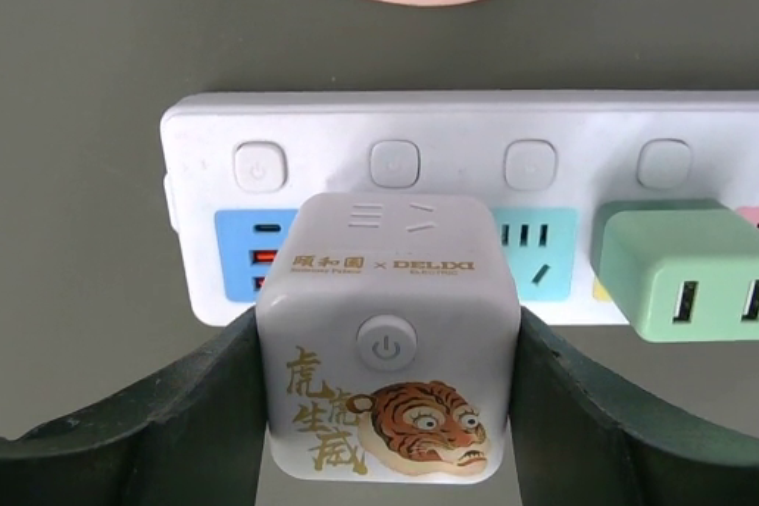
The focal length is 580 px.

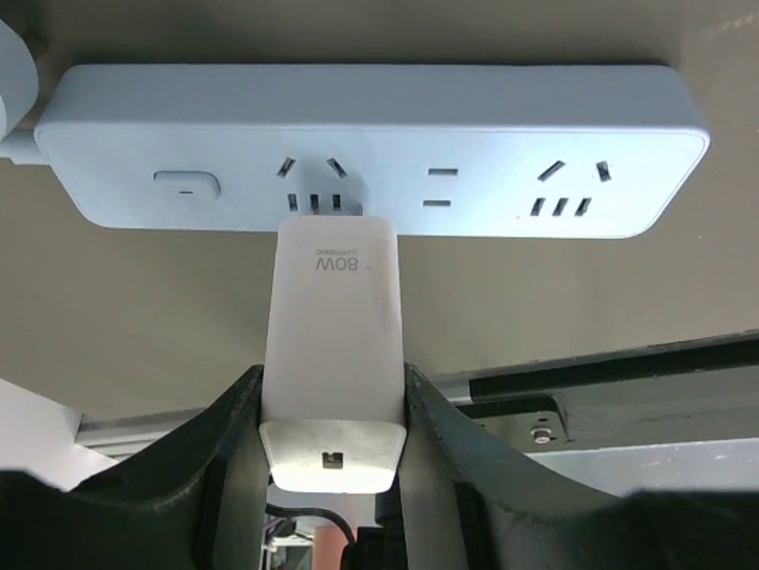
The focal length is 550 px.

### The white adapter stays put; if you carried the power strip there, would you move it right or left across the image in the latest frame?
left

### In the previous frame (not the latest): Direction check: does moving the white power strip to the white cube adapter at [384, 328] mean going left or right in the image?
left

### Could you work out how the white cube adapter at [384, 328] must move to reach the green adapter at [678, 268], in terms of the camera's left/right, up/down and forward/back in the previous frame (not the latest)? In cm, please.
right by 7.2 cm / up by 1.1 cm / forward by 2.3 cm

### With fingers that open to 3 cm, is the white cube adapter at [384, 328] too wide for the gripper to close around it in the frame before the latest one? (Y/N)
Y

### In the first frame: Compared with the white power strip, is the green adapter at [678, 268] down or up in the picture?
down

